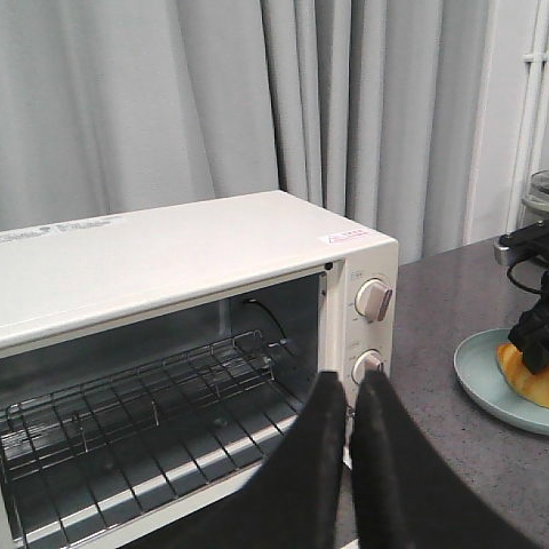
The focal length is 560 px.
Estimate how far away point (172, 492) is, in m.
0.43
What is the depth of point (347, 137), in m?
0.84
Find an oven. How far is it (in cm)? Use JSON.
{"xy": [160, 340], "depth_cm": 54.4}
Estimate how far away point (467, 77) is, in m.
0.95
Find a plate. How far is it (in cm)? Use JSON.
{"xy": [483, 382], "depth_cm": 64.0}
